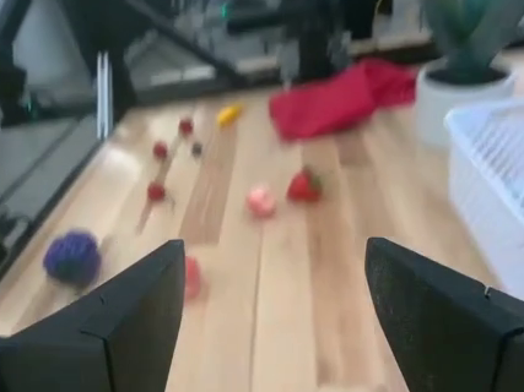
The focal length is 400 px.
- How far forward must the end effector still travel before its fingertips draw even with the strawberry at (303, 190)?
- ~11.6 inches
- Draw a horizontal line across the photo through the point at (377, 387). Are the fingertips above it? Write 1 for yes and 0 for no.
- 1
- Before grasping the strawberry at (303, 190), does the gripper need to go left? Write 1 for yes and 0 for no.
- 0
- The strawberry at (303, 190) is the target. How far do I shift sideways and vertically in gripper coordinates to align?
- right: 2.3 inches / down: 3.8 inches
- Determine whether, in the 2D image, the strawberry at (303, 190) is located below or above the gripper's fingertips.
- above
